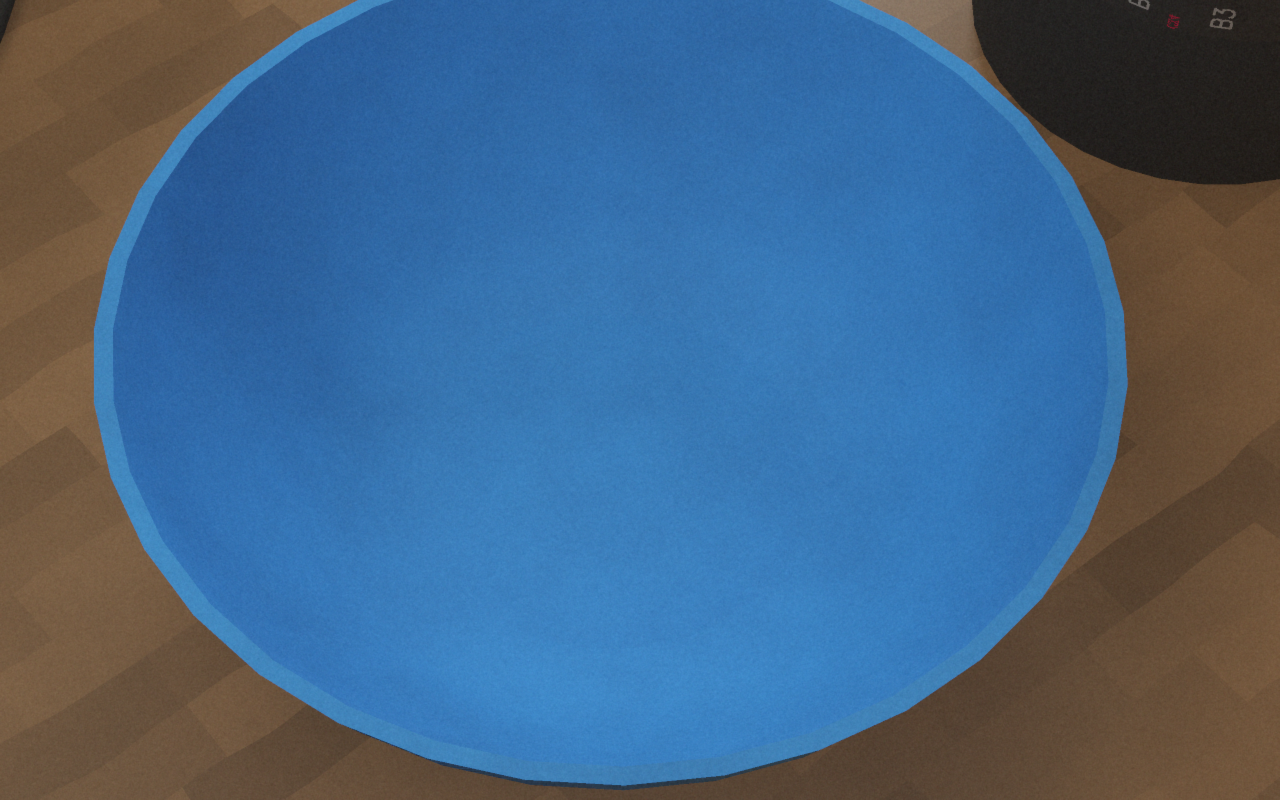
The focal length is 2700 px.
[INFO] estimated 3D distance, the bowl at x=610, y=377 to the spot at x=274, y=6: 11.4 centimetres
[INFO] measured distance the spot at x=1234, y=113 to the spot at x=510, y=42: 13.3 centimetres
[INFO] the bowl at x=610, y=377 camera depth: 48.0 centimetres
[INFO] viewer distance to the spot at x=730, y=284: 49.0 centimetres
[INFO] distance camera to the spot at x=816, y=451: 47.1 centimetres
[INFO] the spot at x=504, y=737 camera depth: 42.1 centimetres
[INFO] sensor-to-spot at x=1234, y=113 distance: 49.5 centimetres
